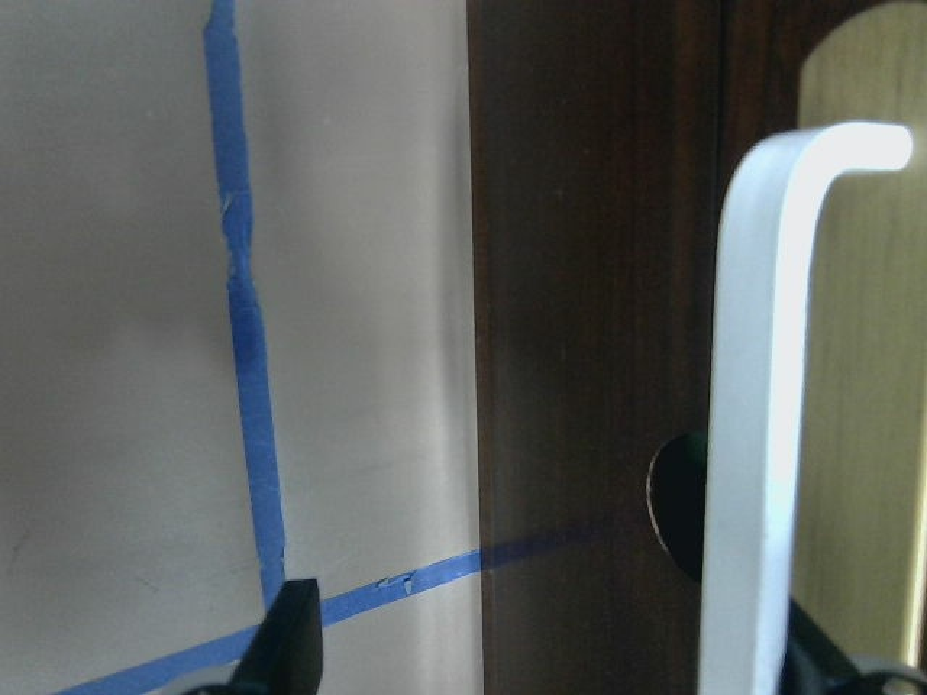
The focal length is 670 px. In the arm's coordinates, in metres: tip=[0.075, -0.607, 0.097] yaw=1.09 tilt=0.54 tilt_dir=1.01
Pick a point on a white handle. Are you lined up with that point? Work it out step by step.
White handle: pixel (752, 420)
Going straight down, the gripper lands at: (346, 461)
Error right in the picture: about 0.014 m
Error up in the picture: about 0.051 m
Picture right, in the arm's axes = (cos(yaw), sin(yaw)) = (cos(1.09), sin(1.09)) = (0.462, 0.887)
Picture up, in the arm's axes = (-sin(yaw), cos(yaw)) = (-0.887, 0.462)
Move = error right * picture right + error up * picture up = 0.014 * (0.462, 0.887) + 0.051 * (-0.887, 0.462) = (-0.039, 0.036) m
New position = tip + move = (0.075, -0.607) + (-0.039, 0.036) = (0.036, -0.571) m
Distance to move = sqrt((-0.039)^2 + 0.036^2) = 0.053 m
Lined up (within 0.02 m)? 0.053 >= 0.02, so no
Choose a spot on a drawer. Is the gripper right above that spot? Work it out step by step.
Drawer: pixel (610, 290)
Going straight down, the gripper lands at: (346, 461)
Error right in the picture: about 0.045 m
Error up in the picture: about 0.070 m
Picture right, in the arm's axes = (cos(yaw), sin(yaw)) = (cos(1.09), sin(1.09)) = (0.462, 0.887)
Picture up, in the arm's axes = (-sin(yaw), cos(yaw)) = (-0.887, 0.462)
Move = error right * picture right + error up * picture up = 0.045 * (0.462, 0.887) + 0.070 * (-0.887, 0.462) = (-0.041, 0.072) m
New position = tip + move = (0.075, -0.607) + (-0.041, 0.072) = (0.034, -0.535) m
Distance to move = sqrt((-0.041)^2 + 0.072^2) = 0.083 m
Lined up (within 0.02 m)? 0.083 >= 0.02, so no
